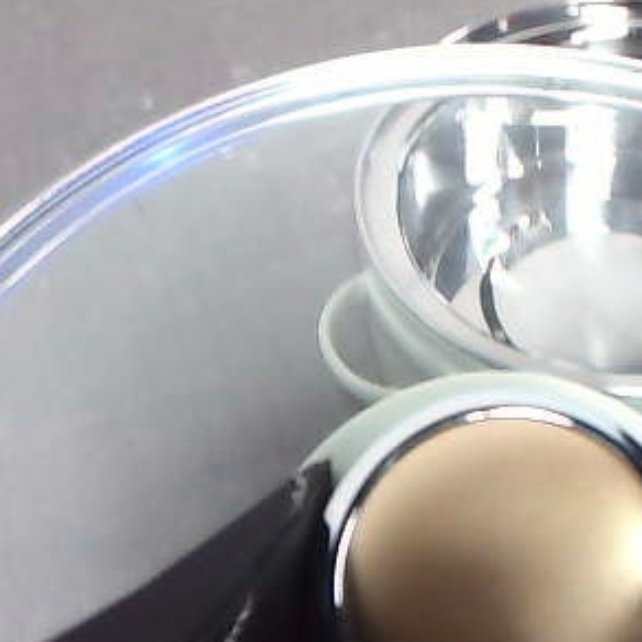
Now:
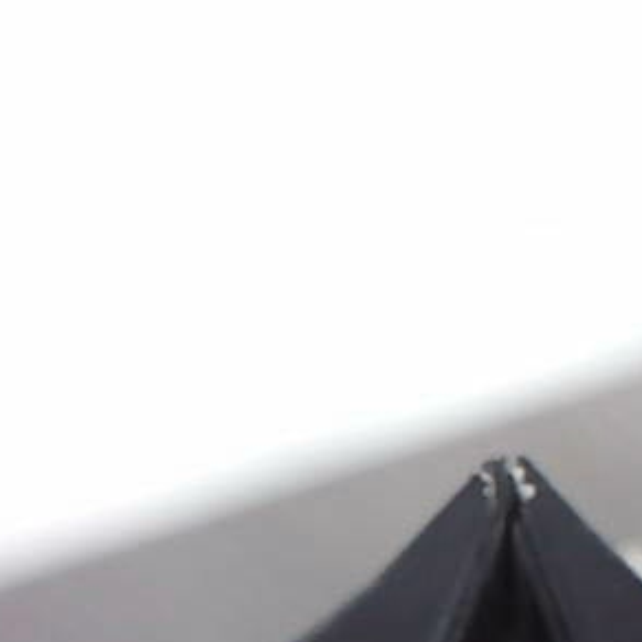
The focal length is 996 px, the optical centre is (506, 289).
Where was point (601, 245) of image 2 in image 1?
out of view
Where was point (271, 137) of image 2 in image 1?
out of view
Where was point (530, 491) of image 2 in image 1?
on the gripper
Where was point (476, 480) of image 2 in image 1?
on the gripper
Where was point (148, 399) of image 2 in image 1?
out of view
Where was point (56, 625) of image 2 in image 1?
out of view
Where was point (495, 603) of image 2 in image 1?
on the gripper
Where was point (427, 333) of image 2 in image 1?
out of view
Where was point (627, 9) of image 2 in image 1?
out of view
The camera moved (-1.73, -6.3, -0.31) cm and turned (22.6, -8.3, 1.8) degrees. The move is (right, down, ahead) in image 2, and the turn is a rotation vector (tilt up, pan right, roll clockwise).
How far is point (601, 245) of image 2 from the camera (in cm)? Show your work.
In image 1: out of view, so can't triangulate
Depth by eye ~ 90.7 cm
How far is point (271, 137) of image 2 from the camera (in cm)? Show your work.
In image 1: out of view, so can't triangulate
Depth by eye ~ 76.4 cm
